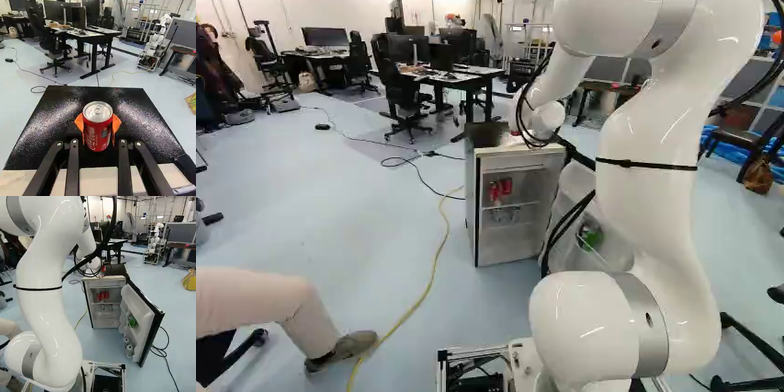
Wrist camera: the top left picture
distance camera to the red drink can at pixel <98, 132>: 17.1 cm.
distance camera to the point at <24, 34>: 426.3 cm.
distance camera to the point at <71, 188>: 7.6 cm.
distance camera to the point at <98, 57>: 313.3 cm.
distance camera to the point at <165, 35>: 245.2 cm.
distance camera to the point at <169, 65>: 281.8 cm.
